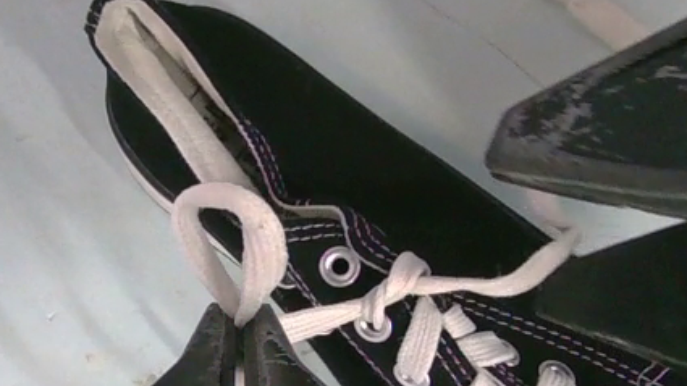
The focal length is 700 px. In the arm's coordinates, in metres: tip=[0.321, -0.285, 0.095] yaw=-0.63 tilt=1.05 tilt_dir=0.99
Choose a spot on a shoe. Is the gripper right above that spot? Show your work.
Shoe: at (227, 115)
Spot straight below the gripper: (268, 328)
Error right in the image ≈ -0.007 m
Error up in the image ≈ 0.057 m
Image right, in the arm's axes = (cos(yaw), sin(yaw)) = (cos(-0.63), sin(-0.63)) = (0.808, -0.589)
Image up, in the arm's axes = (-sin(yaw), cos(yaw)) = (0.589, 0.808)
Move = error right * image right + error up * image up = -0.007 * (0.808, -0.589) + 0.057 * (0.589, 0.808) = (0.028, 0.050) m
New position = tip + move = (0.321, -0.285) + (0.028, 0.050) = (0.349, -0.235) m
Distance to move = sqrt(0.028^2 + 0.050^2) = 0.057 m
Lined up (within 0.02 m)? 0.057 >= 0.02, so no
